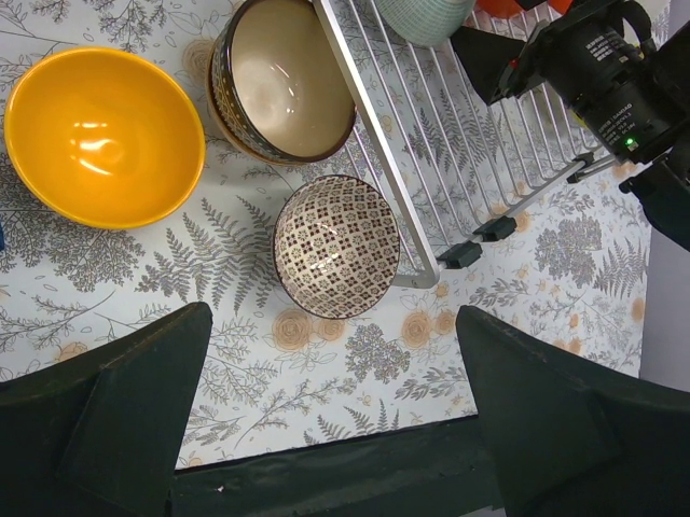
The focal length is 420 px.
Operator: I'm checking: the spot at 575,21 further than 600 millimeters from the camera? (Y/N)
Robot: N
Operator: Hey, which is nearer the camera, the spot at 626,348 or the spot at 136,68?
Robot: the spot at 136,68
Operator: For this image, determine the depth of the spot at 532,428. [mm]
Robot: 93 millimeters
Operator: Measure the straight-line distance from the spot at 136,68 to the spot at 537,128. [mm]
Robot: 475 millimeters
Operator: Estimate the camera's range to the spot at 421,354. [mm]
Robot: 467 millimeters
Operator: Report the point-to-point distance between the spot at 626,348 and the spot at 470,278. [mm]
Robot: 380 millimeters
Operator: How much distance separates the camera from the spot at 537,128? [mm]
Robot: 540 millimeters
